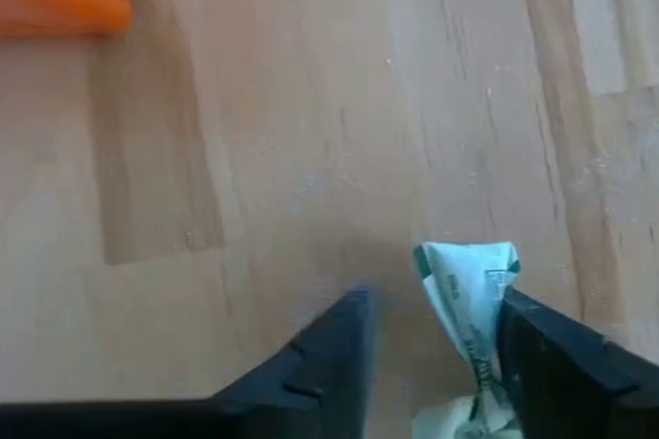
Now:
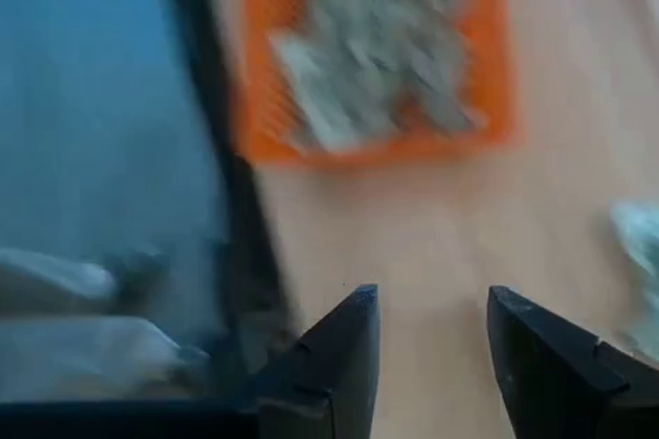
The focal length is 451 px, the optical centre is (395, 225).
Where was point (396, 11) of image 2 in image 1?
out of view
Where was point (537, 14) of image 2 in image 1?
out of view
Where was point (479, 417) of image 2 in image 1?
out of view
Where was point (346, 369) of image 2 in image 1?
on the gripper
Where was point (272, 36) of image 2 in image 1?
out of view
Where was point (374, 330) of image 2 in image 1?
on the gripper
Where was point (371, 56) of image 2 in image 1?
out of view
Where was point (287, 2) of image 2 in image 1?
out of view
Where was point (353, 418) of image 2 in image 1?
on the gripper
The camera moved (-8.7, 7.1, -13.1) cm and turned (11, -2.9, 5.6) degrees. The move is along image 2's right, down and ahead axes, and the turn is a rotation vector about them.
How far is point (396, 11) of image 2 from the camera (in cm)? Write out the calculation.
In image 1: out of view, so can't triangulate
Depth ≈ 21.9 cm
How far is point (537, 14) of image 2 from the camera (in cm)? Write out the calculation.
In image 1: out of view, so can't triangulate
Depth ≈ 23.8 cm
